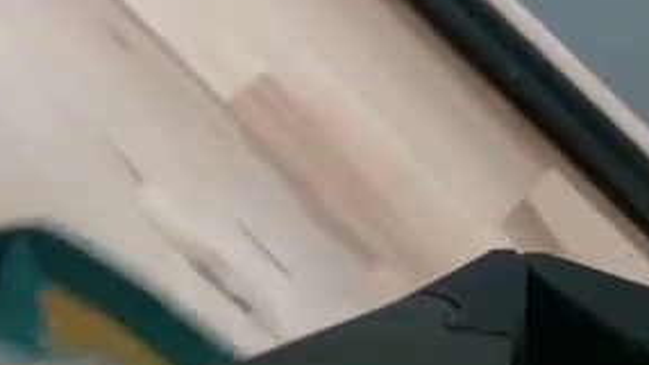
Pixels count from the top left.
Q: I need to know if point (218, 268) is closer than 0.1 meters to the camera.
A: no
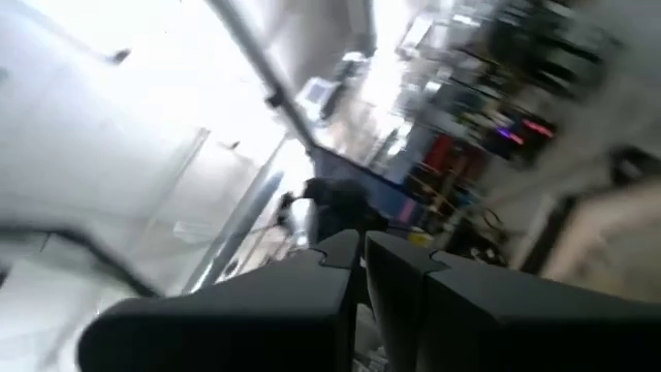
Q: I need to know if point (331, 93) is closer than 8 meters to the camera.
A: yes
